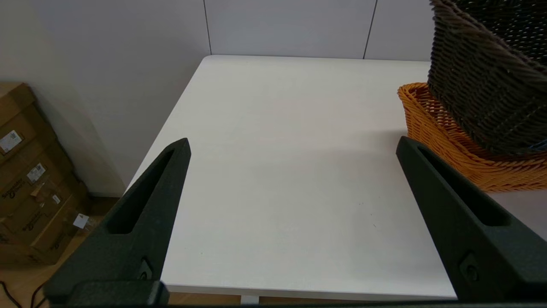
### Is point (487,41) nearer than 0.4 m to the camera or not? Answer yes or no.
Yes.

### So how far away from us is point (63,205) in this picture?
1.022 m.

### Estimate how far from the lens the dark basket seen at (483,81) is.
0.300 m.

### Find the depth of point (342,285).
0.282 m.

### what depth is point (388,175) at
0.407 m.

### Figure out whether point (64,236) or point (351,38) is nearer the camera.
Point (351,38).

